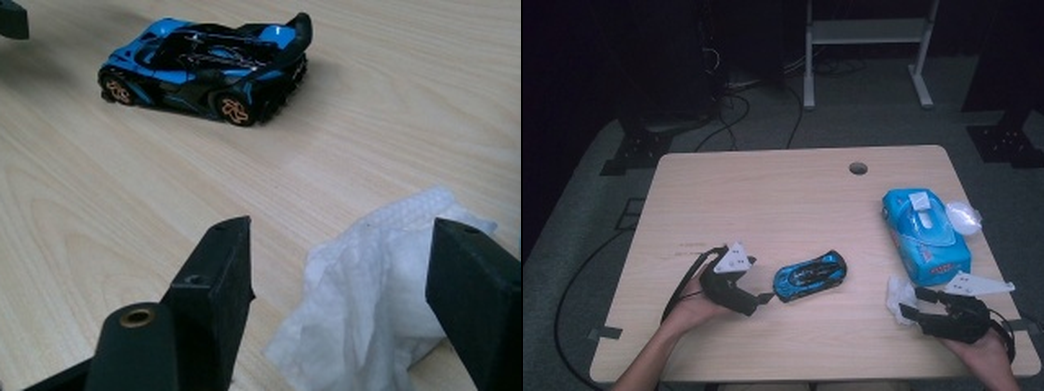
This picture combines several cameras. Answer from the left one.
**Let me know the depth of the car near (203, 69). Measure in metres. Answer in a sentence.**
The car near (203, 69) is at a depth of 0.22 metres.

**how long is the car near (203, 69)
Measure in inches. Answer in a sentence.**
The object referred to as the car near (203, 69) is roughly 5 inches long.

